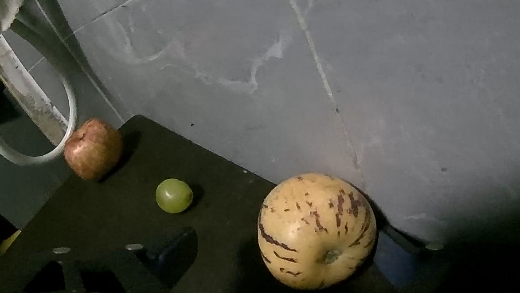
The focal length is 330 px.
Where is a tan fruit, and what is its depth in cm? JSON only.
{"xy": [315, 223], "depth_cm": 12.9}
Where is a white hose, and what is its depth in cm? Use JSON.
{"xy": [14, 156], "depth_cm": 41.0}
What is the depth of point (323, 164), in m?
0.160
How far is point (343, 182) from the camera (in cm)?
14.5
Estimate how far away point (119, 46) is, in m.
0.259
